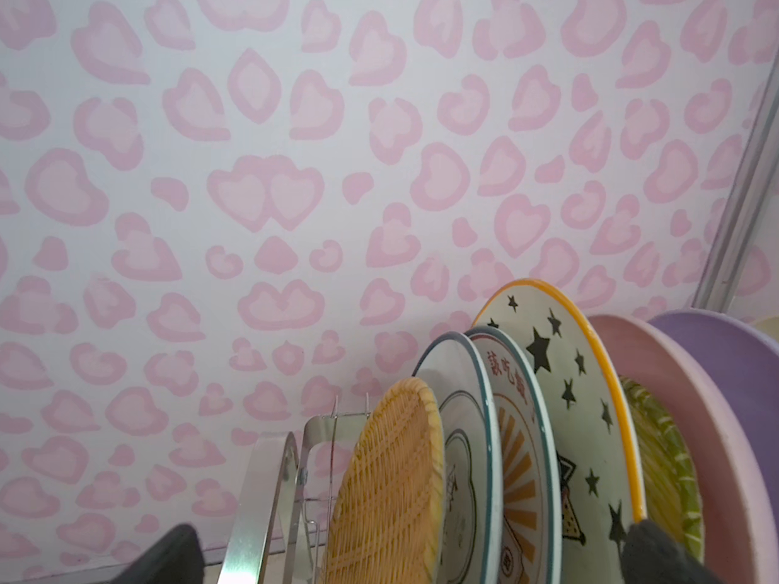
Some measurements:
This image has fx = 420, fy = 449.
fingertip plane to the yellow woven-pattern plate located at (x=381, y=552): 3.7 inches
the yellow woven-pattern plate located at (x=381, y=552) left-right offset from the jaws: Left by 0.6 inches
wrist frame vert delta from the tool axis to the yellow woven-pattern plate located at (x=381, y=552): Down by 5.4 inches
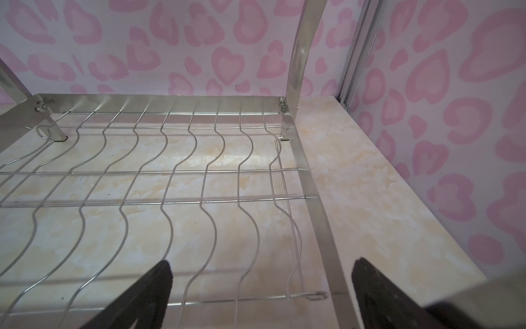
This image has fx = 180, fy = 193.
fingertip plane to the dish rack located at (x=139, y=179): 6.2 inches
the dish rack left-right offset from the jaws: Left by 6.7 inches
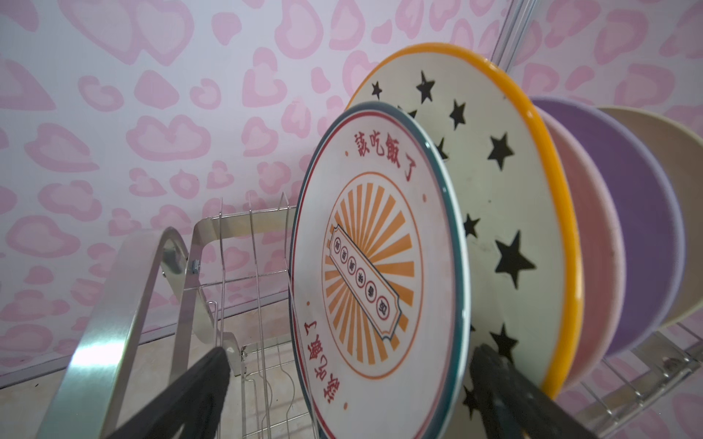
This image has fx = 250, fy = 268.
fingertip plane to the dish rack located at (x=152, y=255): 2.5 inches
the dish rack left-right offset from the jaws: Left by 4.8 inches
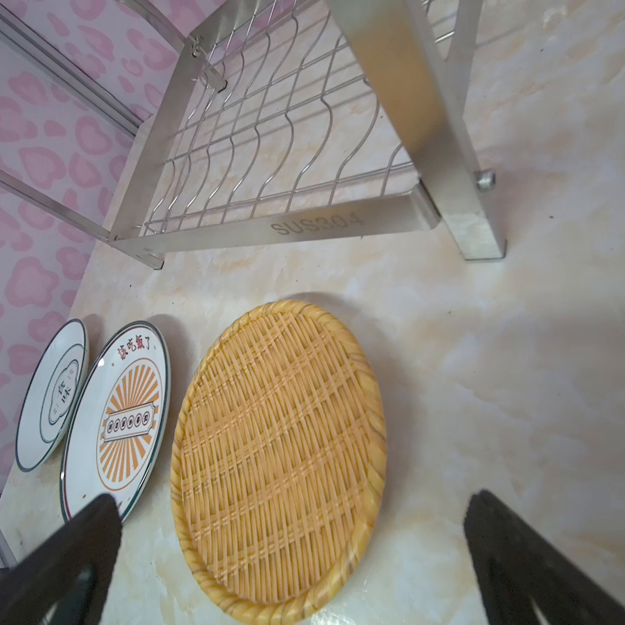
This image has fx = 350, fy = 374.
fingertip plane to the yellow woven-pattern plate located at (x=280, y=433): 4.5 inches
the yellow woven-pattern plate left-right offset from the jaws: Left by 0.3 inches
